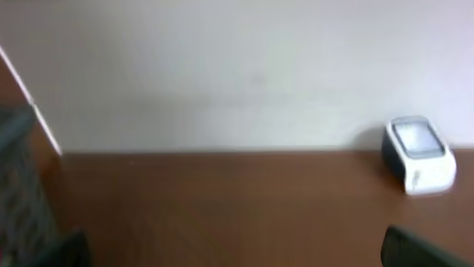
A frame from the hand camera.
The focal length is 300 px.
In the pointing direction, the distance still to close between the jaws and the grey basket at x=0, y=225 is 5.4 in.
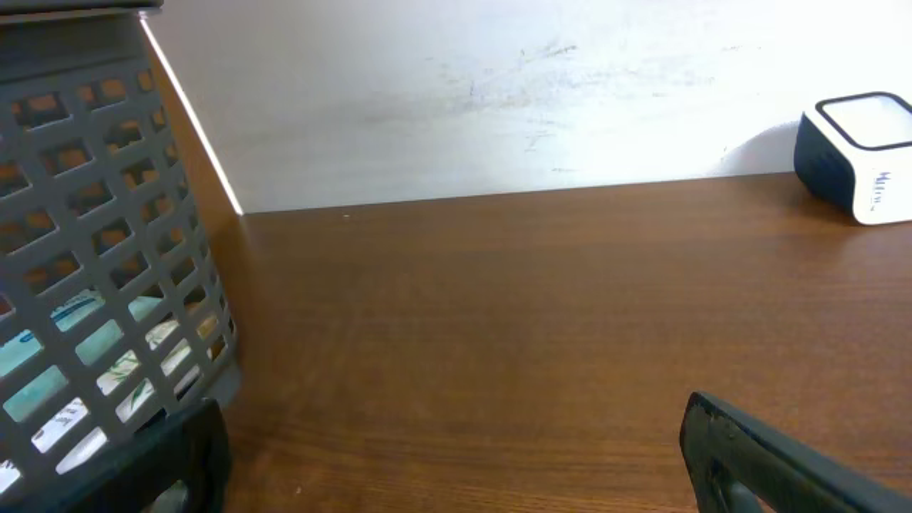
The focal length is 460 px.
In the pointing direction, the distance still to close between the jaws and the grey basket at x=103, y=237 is 6.5 in.
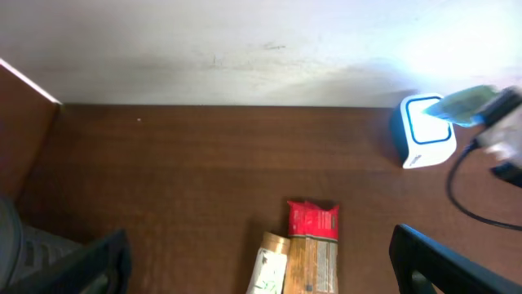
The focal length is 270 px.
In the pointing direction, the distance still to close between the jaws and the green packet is 11.9 in.
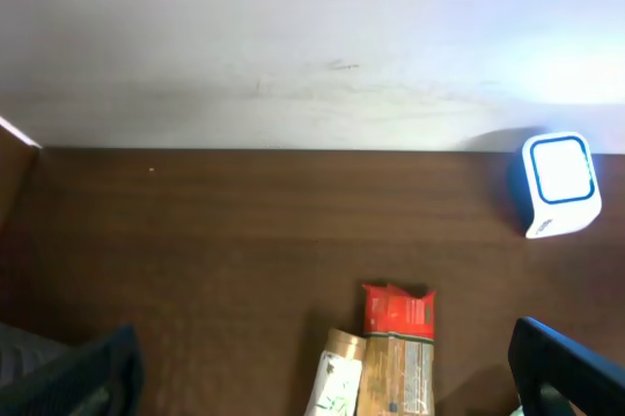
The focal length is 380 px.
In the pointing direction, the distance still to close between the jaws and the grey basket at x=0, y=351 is 4.8 in.
